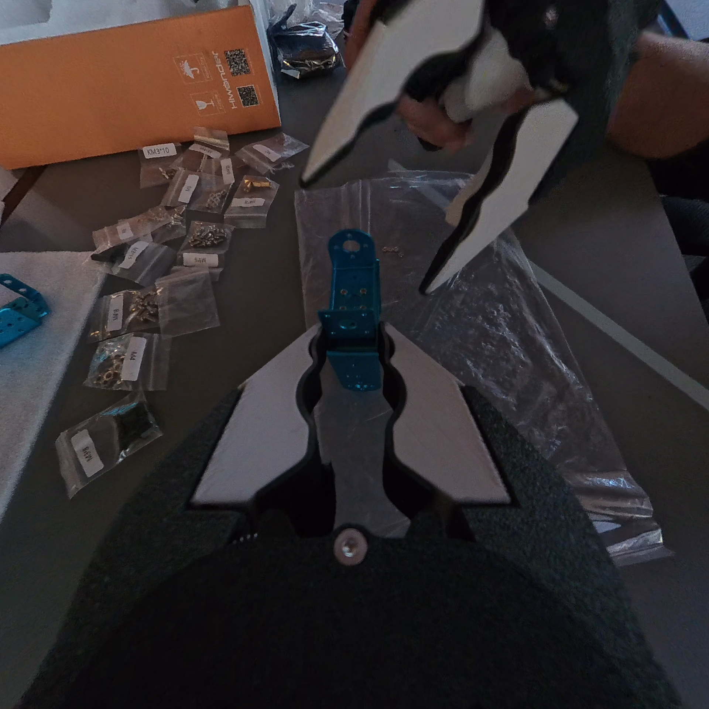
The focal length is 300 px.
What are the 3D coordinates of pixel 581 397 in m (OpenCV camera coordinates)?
(0.144, 0.027, 0.189)

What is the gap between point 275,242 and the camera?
25.1cm

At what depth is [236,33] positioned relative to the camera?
24.1 cm

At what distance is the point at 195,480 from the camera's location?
6.6 cm

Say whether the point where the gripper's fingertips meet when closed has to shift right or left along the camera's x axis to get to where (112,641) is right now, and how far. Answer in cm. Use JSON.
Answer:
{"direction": "left", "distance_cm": 3.4}

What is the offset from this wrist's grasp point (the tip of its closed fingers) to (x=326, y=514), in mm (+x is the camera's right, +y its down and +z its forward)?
(-16, 106, 17)

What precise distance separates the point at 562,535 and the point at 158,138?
1.386 ft

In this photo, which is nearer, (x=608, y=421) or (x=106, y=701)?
(x=106, y=701)

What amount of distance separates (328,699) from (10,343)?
313 millimetres

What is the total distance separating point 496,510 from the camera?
6.1cm

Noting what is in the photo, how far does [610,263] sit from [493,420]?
0.232m

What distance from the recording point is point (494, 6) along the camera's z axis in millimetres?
126

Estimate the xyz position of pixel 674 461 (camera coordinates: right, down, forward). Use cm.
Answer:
(18.5, 6.2, 17.2)

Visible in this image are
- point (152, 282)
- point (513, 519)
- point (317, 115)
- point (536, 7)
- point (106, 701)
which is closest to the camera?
point (106, 701)

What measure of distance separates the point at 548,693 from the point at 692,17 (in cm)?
298.8

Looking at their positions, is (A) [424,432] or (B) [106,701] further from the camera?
(A) [424,432]

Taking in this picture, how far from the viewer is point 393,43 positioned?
0.117m

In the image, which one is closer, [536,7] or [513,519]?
[513,519]

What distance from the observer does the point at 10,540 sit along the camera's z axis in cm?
17.1

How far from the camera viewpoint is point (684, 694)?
0.441ft

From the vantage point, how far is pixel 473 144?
0.946 feet

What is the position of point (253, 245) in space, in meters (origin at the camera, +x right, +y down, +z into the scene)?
(-0.085, -0.092, 0.251)

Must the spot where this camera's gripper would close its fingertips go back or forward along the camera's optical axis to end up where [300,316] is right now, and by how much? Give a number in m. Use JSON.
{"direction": "forward", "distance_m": 0.069}

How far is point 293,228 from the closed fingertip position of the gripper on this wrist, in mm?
150

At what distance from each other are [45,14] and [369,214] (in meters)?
0.478

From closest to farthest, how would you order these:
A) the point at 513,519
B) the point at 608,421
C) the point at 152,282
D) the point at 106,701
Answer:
the point at 106,701 → the point at 513,519 → the point at 608,421 → the point at 152,282
